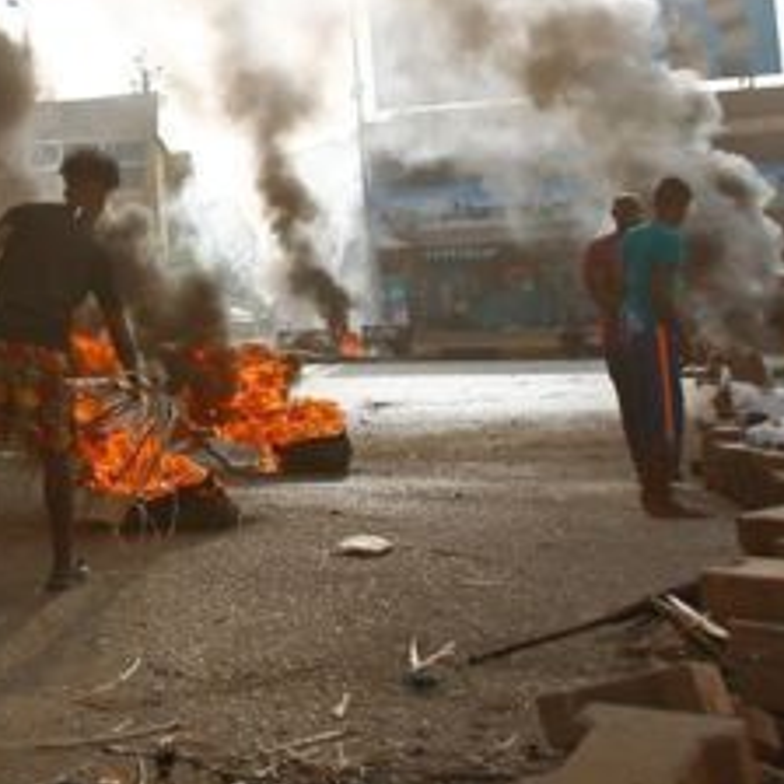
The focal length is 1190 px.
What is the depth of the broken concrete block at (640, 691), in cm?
221.4
